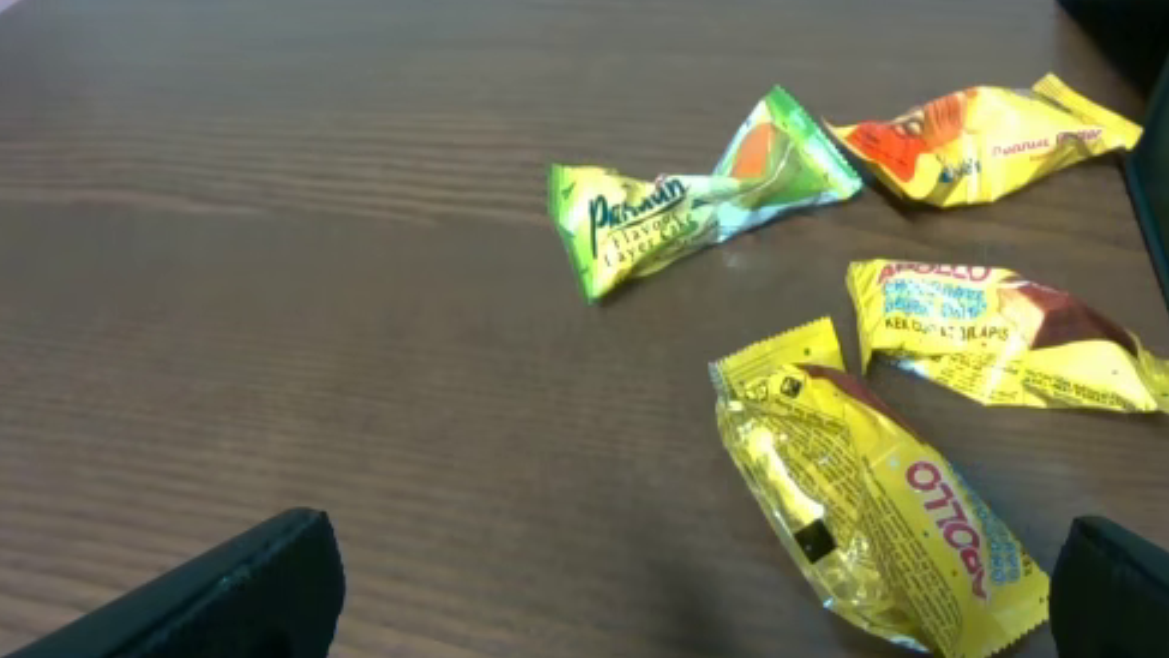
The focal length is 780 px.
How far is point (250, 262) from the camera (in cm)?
33.2
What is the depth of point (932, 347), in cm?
26.6
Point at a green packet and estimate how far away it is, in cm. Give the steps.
Location: (632, 222)
Edge pixels: (562, 237), (821, 134)
Apparent span = √((821 - 562)² + (237 - 134)²) = 279 px
Physical span ≈ 11.2 cm
Distance from the camera = focal length × physical span / apparent span = 780 × 11.2 / 279 = 31.3 cm
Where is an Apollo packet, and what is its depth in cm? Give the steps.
Location: (980, 142)
Edge pixels: (973, 87), (1002, 196)
Apparent span = √((1002 - 973)² + (196 - 87)²) = 113 px
Physical span ≈ 4.6 cm
Distance from the camera = focal length × physical span / apparent span = 780 × 4.6 / 113 = 31.8 cm
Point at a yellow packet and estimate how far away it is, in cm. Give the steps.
Location: (915, 565)
Edge pixels: (734, 355), (990, 654)
Apparent span = √((990 - 734)² + (654 - 355)²) = 394 px
Physical span ≈ 10.5 cm
Distance from the camera = focal length × physical span / apparent span = 780 × 10.5 / 394 = 20.8 cm
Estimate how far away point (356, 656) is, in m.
0.217
